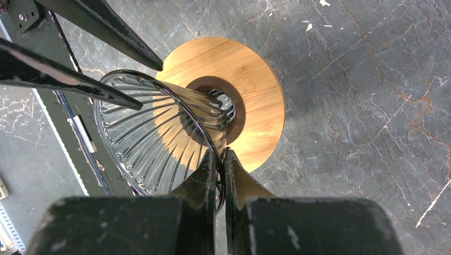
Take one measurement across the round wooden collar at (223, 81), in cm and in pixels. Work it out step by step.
Actual size ≈ 10.7 cm
Opposite edges: (185, 43), (279, 139)
Apparent size = sqrt((279 - 185)^2 + (139 - 43)^2) = 134 px
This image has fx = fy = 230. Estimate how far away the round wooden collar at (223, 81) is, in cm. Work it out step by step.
Depth = focal length * actual size / apparent size = 230 * 10.7 / 134 = 18.4 cm
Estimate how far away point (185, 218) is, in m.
0.041
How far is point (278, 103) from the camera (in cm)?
17.0
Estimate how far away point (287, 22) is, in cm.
23.8
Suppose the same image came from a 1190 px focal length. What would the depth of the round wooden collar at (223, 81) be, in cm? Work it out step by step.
Depth = focal length * actual size / apparent size = 1190 * 10.7 / 134 = 95.0 cm
